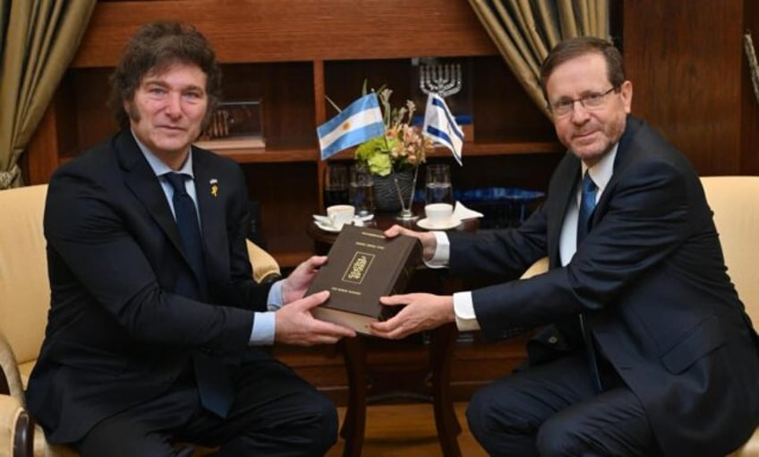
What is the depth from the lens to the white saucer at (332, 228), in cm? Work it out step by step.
Edges: (313, 224), (364, 224)
Actual size parallel to the image plane ≈ 15.5 cm
Size in the image = 364 - 313 = 51 px
Focal length ≈ 1160 px
Depth = focal length × actual size / size in the image = 1160 × 15.5 / 51 = 352.5 cm
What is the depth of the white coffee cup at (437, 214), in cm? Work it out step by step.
Edges: (425, 213), (453, 213)
Actual size parallel to the image plane ≈ 8.4 cm
Size in the image = 453 - 425 = 28 px
Depth = focal length × actual size / size in the image = 1160 × 8.4 / 28 = 348.0 cm
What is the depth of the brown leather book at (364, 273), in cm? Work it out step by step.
Edges: (409, 236), (354, 331)
Actual size parallel to the image plane ≈ 26.4 cm
Size in the image = √((409 - 354)² + (331 - 236)²) = 110 px
Depth = focal length × actual size / size in the image = 1160 × 26.4 / 110 = 278.4 cm
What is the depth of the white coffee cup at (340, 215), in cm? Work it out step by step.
Edges: (327, 215), (355, 215)
Actual size parallel to the image plane ≈ 8.6 cm
Size in the image = 355 - 327 = 28 px
Depth = focal length × actual size / size in the image = 1160 × 8.6 / 28 = 356.3 cm
